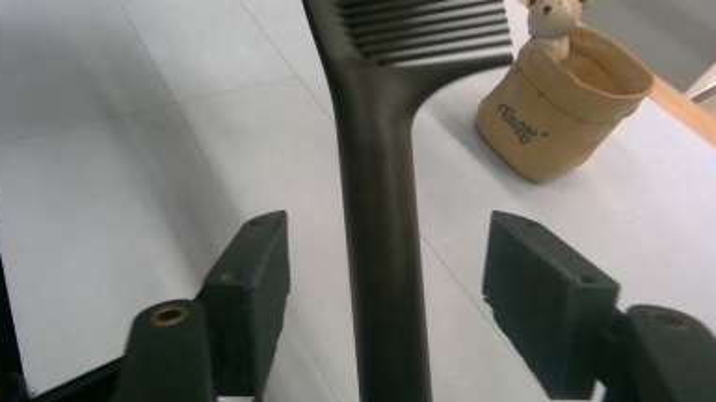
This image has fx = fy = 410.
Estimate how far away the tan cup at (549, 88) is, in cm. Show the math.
Physical size ≈ 7.3 cm
Edge pixels: (519, 58), (602, 140)
Apparent size = √((602 − 519)² + (140 − 58)²) = 117 px
Depth = focal length × physical size / apparent size = 410 × 7.3 / 117 = 25.6 cm
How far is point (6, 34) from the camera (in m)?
0.279
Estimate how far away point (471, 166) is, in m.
0.285
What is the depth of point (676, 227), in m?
0.285
